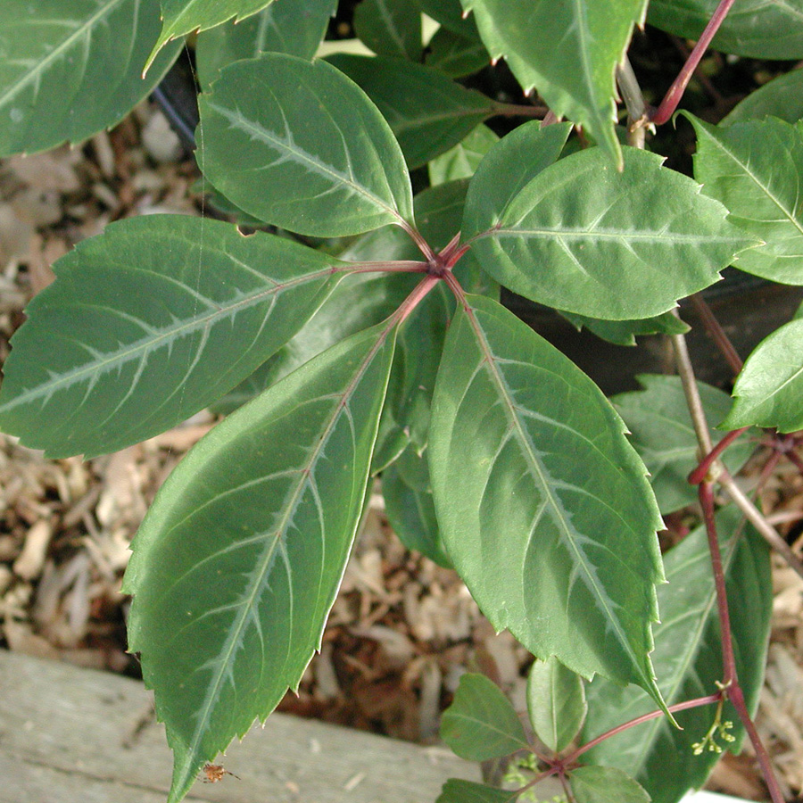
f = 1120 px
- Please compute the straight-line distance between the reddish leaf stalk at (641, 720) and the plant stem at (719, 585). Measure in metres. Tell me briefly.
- Best guess: 0.035 m.
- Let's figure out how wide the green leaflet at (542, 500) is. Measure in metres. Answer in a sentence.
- It's about 0.040 m across.
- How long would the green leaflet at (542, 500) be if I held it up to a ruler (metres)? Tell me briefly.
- About 0.085 m.
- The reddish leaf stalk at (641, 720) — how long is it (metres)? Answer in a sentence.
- It's about 0.039 m long.
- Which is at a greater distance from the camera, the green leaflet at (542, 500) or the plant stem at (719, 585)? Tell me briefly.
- Farther: the plant stem
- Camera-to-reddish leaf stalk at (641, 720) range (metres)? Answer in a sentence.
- I'd say 0.253 m.
